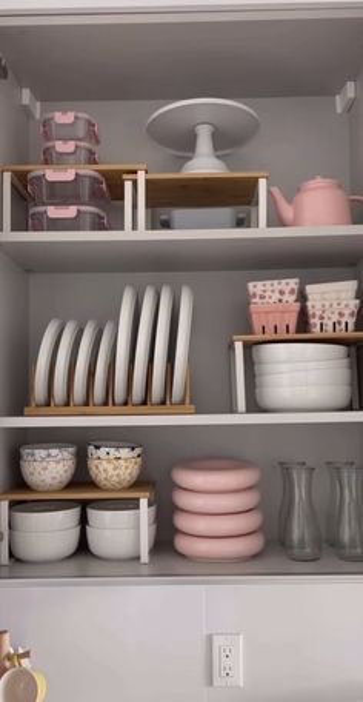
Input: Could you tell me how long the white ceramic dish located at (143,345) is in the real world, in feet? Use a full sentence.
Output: The real-world length of the white ceramic dish located at (143,345) comes to approximately 0.9ft.
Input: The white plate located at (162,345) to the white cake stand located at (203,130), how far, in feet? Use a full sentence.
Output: The direct distance between the white plate located at (162,345) and the white cake stand located at (203,130) works out to 1.7ft.
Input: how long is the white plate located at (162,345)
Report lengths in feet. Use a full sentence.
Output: In real life, the white plate located at (162,345) is about 0.9ft long.
